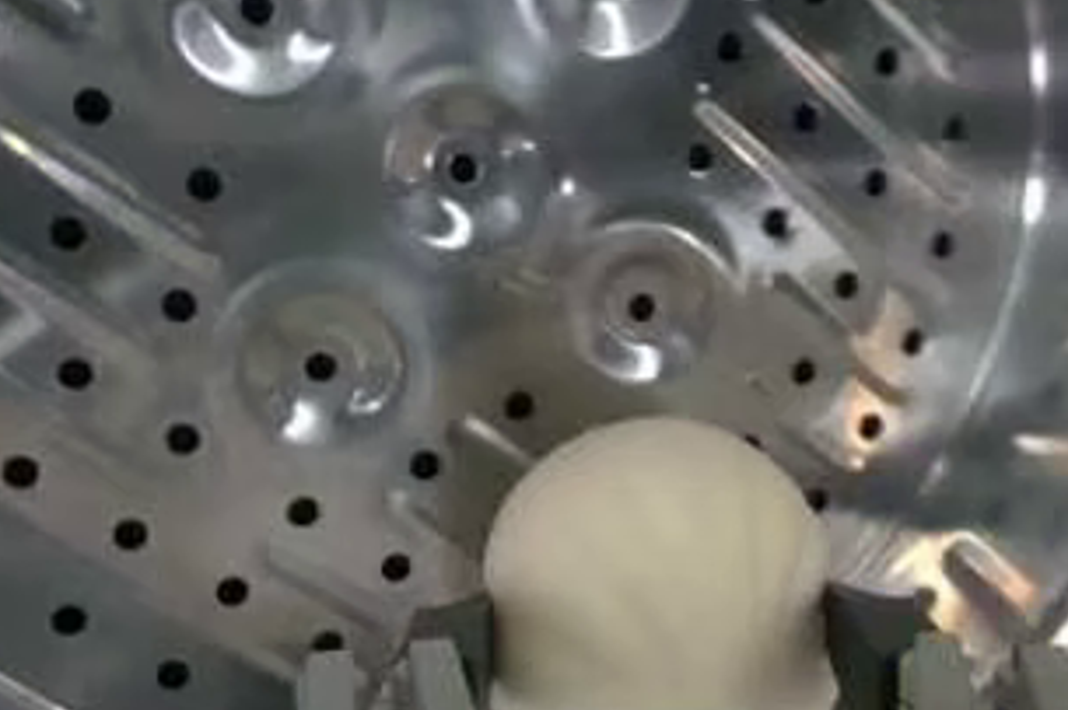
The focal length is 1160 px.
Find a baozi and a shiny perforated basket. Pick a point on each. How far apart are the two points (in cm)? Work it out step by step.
Baozi: at (653, 561), depth ~ 22.8 cm
Shiny perforated basket: at (187, 218), depth ~ 23.1 cm
Difference across the image ~ 11.5 cm
Depth difference = 23.1 - 22.8 = 0.3 cm
Straight-line distance = sqrt(difference across the image**2 + depth difference**2) = sqrt(11.5**2 + 0.3**2) = 11.5 cm
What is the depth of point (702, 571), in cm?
22.8
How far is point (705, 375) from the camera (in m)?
0.27
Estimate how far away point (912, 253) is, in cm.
27.4
